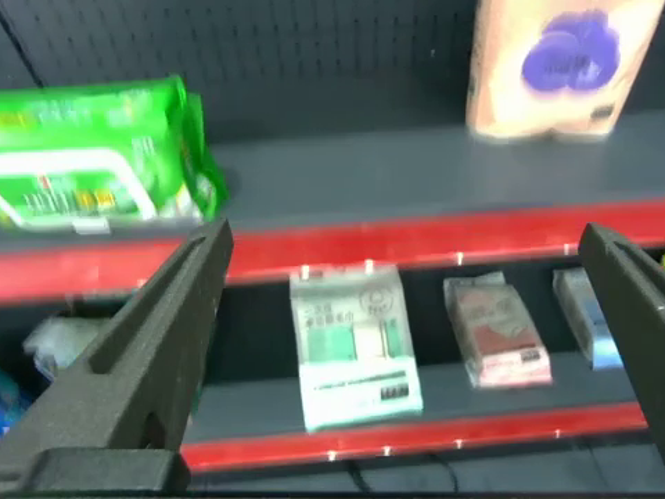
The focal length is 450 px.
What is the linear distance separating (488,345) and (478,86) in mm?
419

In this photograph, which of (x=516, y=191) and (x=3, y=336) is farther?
(x=3, y=336)

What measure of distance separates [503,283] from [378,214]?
0.49 meters

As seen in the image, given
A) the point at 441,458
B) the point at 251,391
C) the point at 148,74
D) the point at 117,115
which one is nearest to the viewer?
the point at 117,115

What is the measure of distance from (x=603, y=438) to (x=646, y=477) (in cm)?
10.3

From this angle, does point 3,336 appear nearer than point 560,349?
No

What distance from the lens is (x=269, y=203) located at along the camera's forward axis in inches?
16.38

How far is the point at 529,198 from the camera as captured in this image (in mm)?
375

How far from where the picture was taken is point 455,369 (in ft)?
2.34

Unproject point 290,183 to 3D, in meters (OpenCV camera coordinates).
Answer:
(-0.039, -0.062, 0.437)

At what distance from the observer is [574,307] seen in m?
0.73

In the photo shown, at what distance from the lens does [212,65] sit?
2.025ft

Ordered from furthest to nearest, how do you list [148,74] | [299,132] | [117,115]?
[148,74], [299,132], [117,115]

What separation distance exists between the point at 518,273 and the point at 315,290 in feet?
1.27

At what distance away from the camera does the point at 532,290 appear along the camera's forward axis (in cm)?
79.9

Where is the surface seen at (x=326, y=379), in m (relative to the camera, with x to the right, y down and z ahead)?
(-0.008, 0.193, 0.677)

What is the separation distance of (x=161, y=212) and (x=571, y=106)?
384mm

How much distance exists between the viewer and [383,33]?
58.1 centimetres

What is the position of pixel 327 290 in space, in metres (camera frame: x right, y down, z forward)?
(-0.006, 0.066, 0.738)

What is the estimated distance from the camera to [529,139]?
0.45 m

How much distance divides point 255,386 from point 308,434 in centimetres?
14.0

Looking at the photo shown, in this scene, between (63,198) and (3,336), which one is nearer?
(63,198)

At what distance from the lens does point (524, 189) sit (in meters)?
0.39
